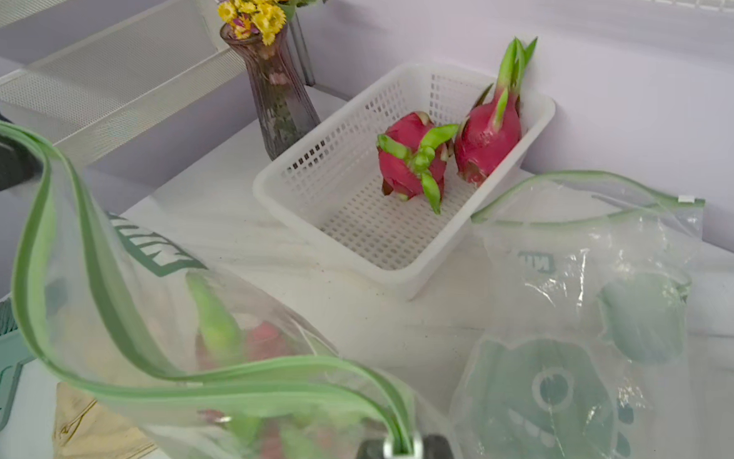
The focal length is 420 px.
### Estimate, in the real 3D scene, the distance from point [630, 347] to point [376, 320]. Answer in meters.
Around 0.281 m.

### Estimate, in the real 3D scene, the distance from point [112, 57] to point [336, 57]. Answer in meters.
Around 0.372 m.

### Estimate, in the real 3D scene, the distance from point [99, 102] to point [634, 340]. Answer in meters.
Around 0.764 m.

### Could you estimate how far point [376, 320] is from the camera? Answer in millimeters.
I'd estimate 510 mm.

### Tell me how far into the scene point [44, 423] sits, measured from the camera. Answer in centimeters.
51.2 cm.

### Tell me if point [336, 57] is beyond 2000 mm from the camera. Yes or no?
No.

